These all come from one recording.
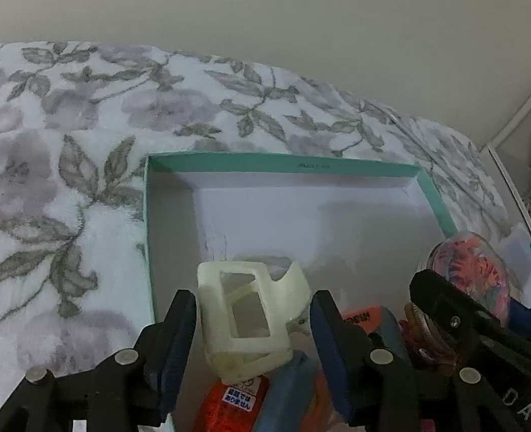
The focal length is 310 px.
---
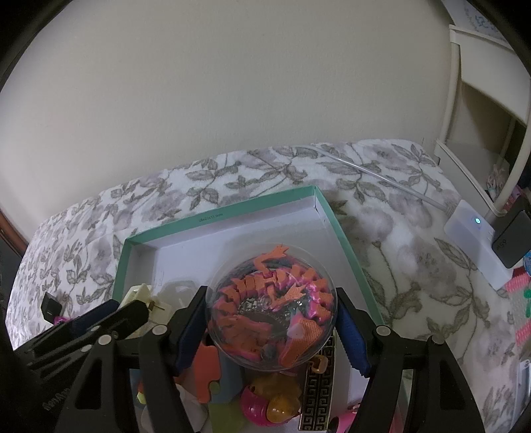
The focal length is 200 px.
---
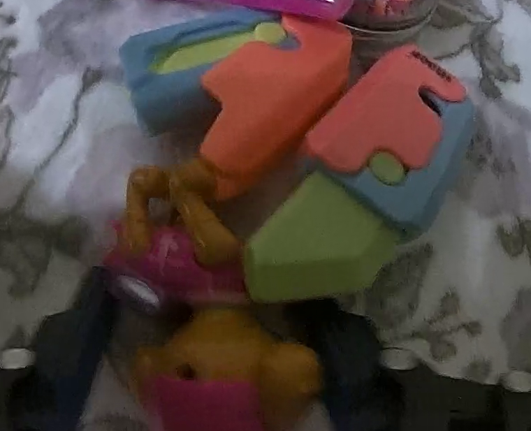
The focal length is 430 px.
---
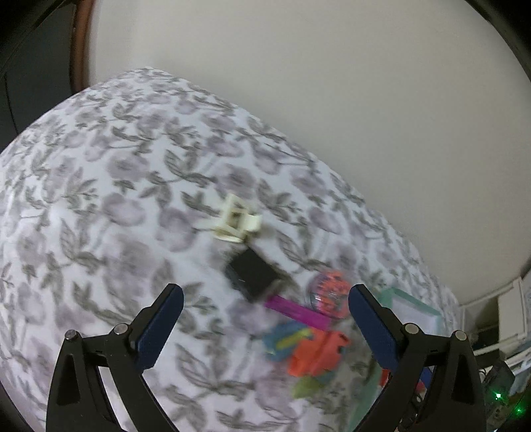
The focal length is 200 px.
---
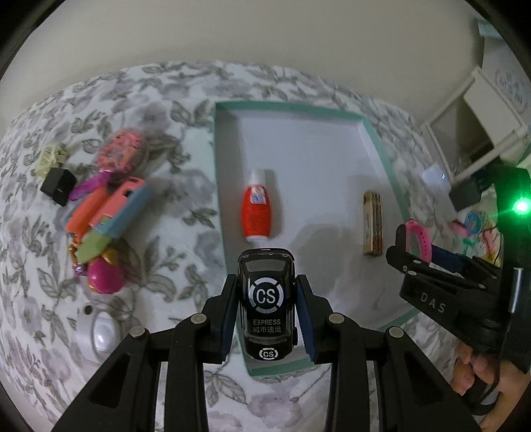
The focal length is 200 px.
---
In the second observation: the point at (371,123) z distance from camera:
296 mm
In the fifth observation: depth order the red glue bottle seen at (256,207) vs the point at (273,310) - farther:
the red glue bottle seen at (256,207)
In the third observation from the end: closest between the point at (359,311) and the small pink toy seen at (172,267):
the small pink toy seen at (172,267)
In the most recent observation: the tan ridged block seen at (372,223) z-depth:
213 mm
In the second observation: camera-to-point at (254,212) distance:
213 mm
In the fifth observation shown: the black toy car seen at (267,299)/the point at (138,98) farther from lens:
the point at (138,98)
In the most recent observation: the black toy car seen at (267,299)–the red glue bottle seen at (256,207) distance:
105 mm
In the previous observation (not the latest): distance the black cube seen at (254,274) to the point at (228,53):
471 mm
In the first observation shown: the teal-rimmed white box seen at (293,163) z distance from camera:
208 mm
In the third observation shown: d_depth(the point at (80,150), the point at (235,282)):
30 mm
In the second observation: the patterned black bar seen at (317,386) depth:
105 mm
